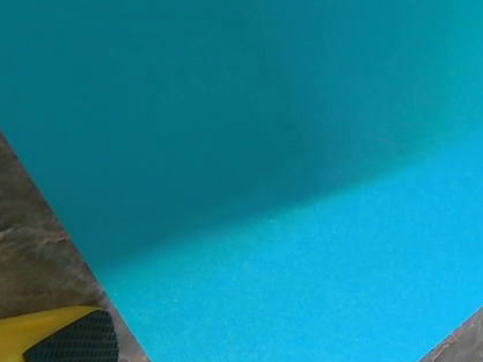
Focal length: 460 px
(1) From the end effector's own viewpoint, up or down to point at the blue paper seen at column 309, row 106?
Solution: In image space, the end effector points at the blue paper after moving up.
(2) If the hand keeps moving straight where it points, how far until the fingertips are level with the blue paper? A rough figure will do.
Solution: Along the tool axis, the blue paper sits beyond the tool tip by 0.03 meters.
